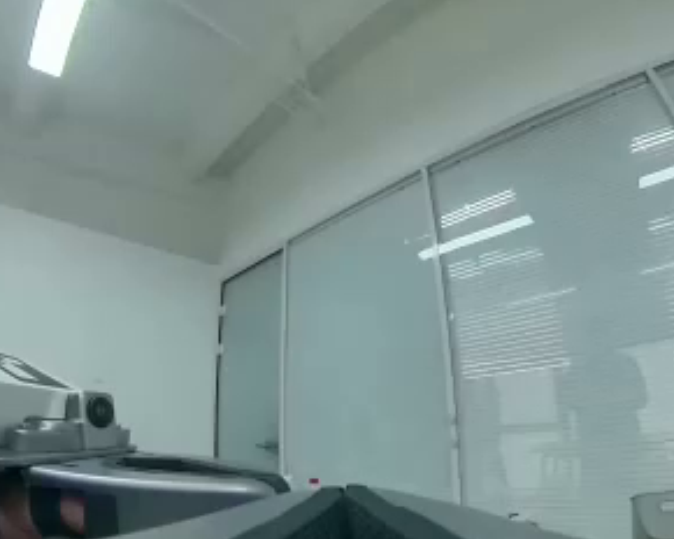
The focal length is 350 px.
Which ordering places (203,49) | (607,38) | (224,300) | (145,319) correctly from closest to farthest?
(607,38)
(203,49)
(145,319)
(224,300)

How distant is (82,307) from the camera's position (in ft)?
7.284

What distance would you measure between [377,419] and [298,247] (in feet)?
4.032

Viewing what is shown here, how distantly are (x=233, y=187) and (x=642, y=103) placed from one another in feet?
10.110

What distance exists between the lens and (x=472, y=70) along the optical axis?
5.452 ft

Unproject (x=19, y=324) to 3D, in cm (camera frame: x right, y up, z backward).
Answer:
(-214.5, -30.7, -189.1)

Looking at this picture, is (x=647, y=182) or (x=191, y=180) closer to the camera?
(x=647, y=182)

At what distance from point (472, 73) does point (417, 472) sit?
1.934 meters

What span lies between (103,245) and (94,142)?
0.912 metres

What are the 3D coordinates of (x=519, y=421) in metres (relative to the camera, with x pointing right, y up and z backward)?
(0.664, -0.538, -1.112)

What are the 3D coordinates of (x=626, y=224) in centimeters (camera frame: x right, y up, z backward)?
(100.5, 18.4, -103.3)

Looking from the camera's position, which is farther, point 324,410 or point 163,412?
point 163,412

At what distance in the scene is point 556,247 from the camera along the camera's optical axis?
1.197 metres

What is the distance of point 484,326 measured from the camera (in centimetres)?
131.8

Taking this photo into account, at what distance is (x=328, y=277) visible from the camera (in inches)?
79.96

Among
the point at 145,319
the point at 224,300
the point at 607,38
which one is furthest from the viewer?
the point at 224,300

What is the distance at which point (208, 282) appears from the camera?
9.662 ft

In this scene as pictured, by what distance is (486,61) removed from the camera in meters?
1.615

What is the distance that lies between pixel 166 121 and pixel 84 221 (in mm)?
1036

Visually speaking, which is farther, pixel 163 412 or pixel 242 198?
pixel 242 198

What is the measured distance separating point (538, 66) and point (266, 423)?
97.53 inches

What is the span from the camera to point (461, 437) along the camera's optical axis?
1239 millimetres

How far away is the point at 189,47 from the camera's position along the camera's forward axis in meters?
2.138
